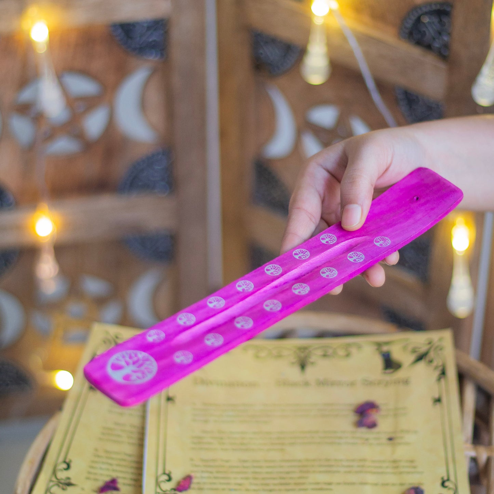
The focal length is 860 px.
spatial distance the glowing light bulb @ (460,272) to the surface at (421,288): 3.1 inches
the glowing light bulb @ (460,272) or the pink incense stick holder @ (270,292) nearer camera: The pink incense stick holder
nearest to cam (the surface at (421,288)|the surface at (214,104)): The surface at (421,288)
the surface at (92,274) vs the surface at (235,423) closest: The surface at (235,423)
